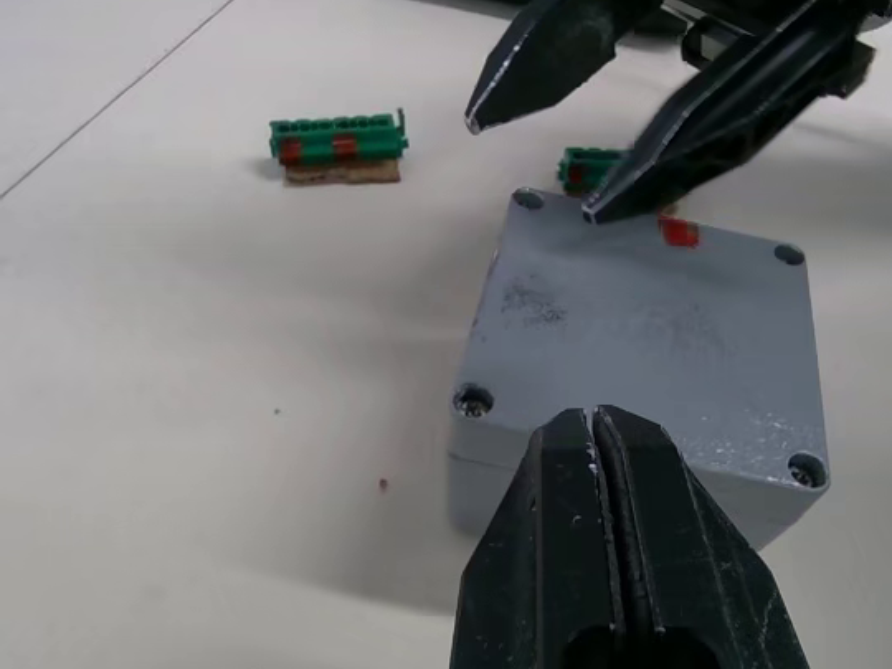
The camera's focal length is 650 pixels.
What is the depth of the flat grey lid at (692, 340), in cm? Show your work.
True size ≈ 7.4 cm
Opposite edges: (472, 326), (815, 348)
Size in pixels = √((815 - 472)² + (348 - 326)²) = 344 px
Depth = focal length · true size / size in pixels = 650 · 7.4 / 344 = 14.0 cm
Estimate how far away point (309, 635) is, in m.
0.130
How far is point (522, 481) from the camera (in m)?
0.076
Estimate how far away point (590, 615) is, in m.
0.056
